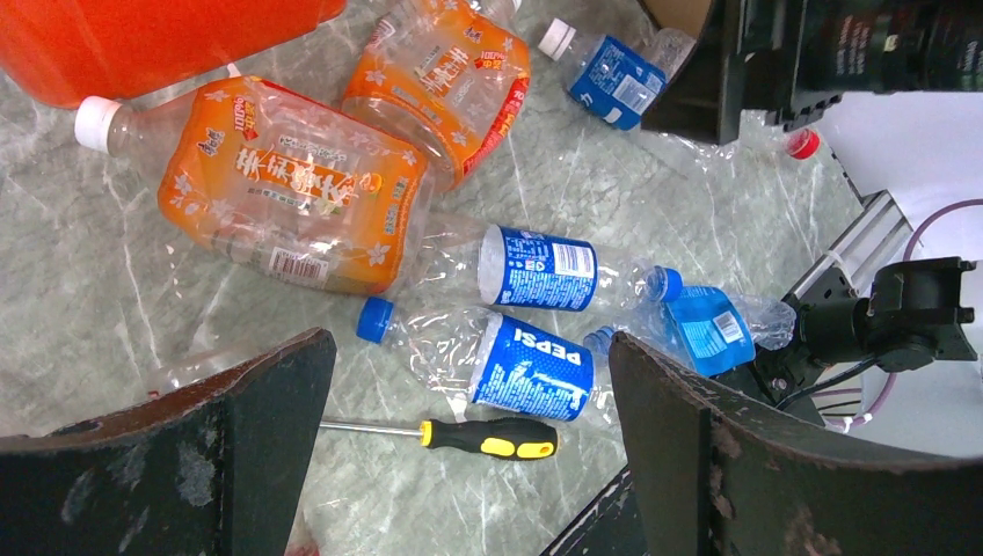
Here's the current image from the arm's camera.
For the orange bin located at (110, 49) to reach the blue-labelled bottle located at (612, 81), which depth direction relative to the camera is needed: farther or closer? farther
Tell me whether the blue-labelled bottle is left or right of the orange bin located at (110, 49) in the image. right
